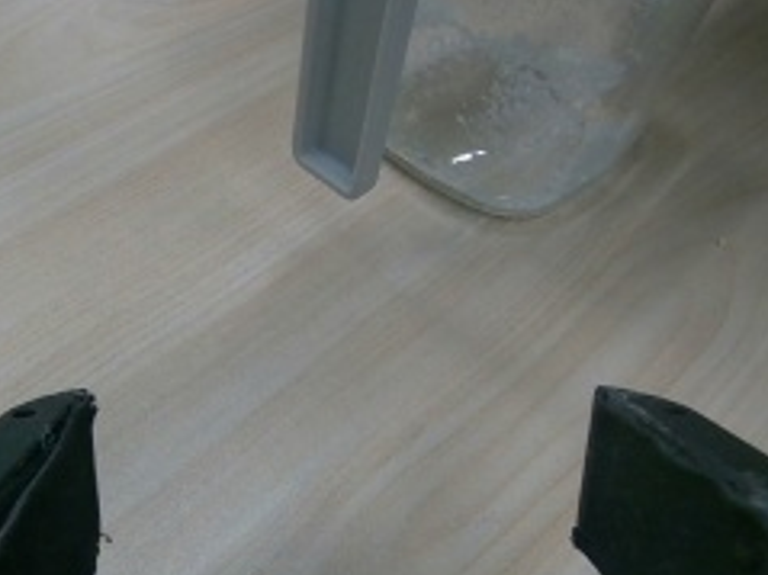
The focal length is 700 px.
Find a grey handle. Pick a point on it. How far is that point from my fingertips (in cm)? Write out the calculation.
Where the fingertips would meet: pixel (345, 425), depth ~ 11.4 cm
Grey handle: pixel (329, 139), depth ~ 15.8 cm
Ahead = object depth - fingertip depth = 15.8 - 11.4 = 4.4 cm
Right of the fingertips ~ 0.0 cm
Down from the fingertips ~ -6.2 cm
Distance = sqrt(ahead**2 + right**2 + down**2) = sqrt(4.4**2 + 0.0**2 + (-6.2)**2) = 7.6 cm
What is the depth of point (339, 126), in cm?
15.4
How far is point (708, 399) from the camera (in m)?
0.161
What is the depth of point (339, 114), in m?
0.152
